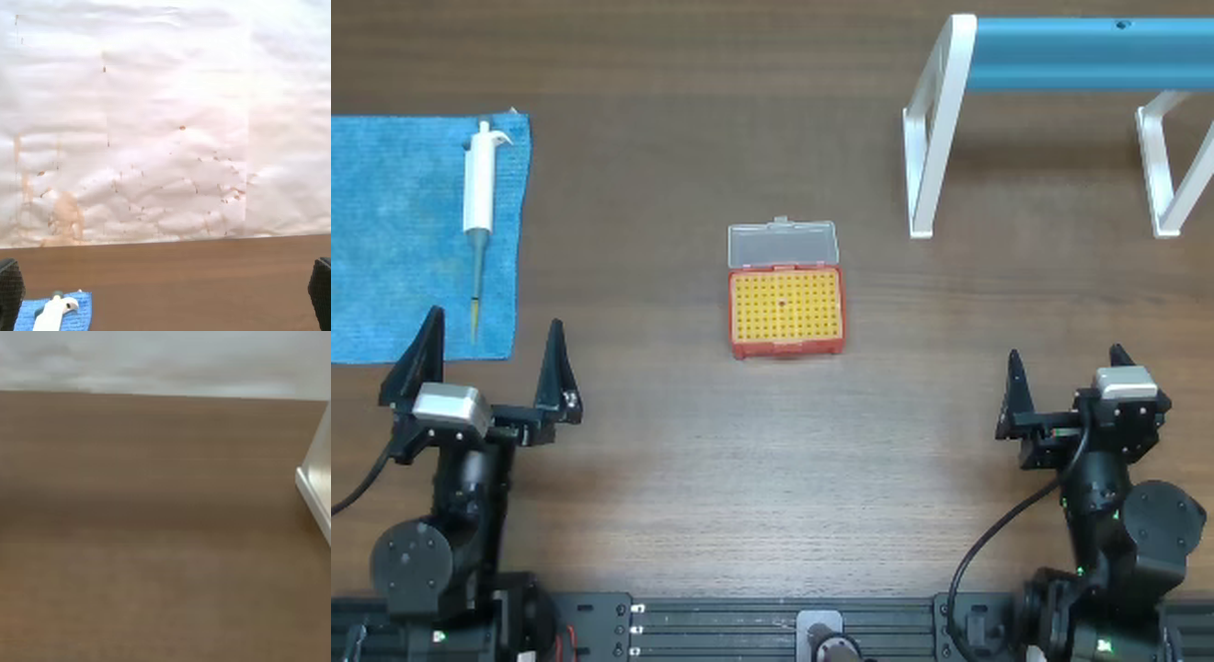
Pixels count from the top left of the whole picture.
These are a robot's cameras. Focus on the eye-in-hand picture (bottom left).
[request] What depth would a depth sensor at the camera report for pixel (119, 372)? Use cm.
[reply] ~61.9 centimetres
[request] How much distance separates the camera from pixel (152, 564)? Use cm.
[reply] ~38.9 centimetres
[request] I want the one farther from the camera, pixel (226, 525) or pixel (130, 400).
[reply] pixel (130, 400)
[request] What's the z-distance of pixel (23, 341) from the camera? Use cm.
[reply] ~59.0 centimetres
